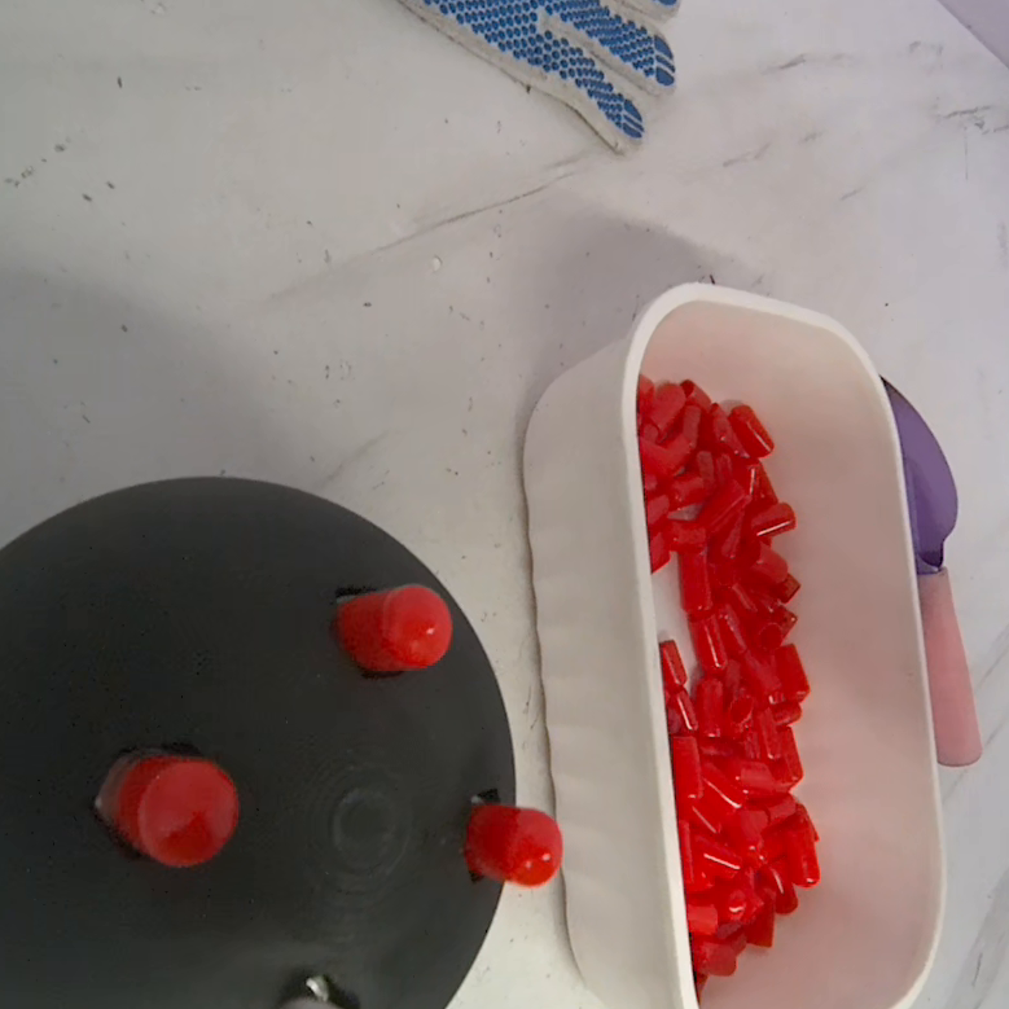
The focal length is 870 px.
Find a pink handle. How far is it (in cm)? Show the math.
Position in the image: (963, 751)
Edge pixels: (937, 573), (961, 766)
Span in pixels = √((961 − 937)² + (766 − 573)²) = 194 px
Actual span ≈ 10.0 cm
Distance from the camera = focal length × actual span / span in pixels = 870 × 10.0 / 194 = 44.8 cm
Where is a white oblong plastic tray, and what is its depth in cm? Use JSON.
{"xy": [816, 995], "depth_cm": 32.9}
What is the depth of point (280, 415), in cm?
25.8
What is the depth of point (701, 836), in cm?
32.9
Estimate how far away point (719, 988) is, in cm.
33.1
